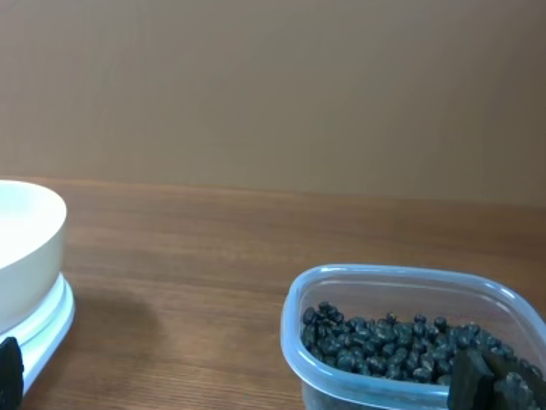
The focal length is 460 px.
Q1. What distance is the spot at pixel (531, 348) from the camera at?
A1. 29.0 cm

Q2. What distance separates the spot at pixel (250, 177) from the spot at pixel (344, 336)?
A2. 35.6 cm

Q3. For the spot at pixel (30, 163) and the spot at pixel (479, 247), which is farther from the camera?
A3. The spot at pixel (30, 163)

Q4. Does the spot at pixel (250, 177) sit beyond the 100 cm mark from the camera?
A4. No

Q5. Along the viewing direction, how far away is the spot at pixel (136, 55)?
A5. 56.9 cm

